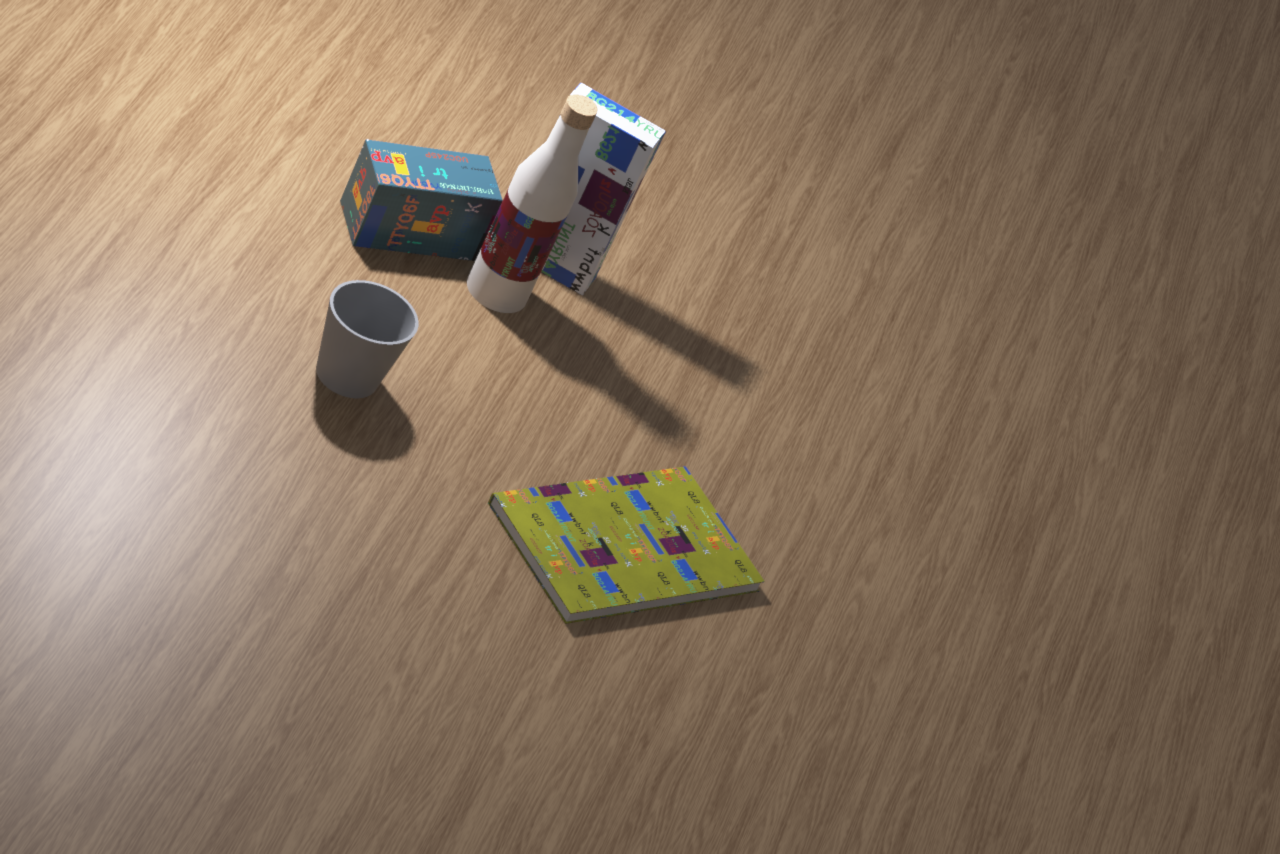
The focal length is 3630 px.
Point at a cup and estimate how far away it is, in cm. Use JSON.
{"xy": [363, 337], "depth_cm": 316.8}
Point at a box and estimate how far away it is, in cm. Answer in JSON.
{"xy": [420, 200], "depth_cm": 336.5}
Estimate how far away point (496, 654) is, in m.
3.055
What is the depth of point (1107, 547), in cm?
347.8
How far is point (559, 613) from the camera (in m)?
3.120
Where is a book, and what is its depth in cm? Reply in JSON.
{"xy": [625, 543], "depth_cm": 319.9}
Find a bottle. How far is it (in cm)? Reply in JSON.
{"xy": [532, 213], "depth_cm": 332.0}
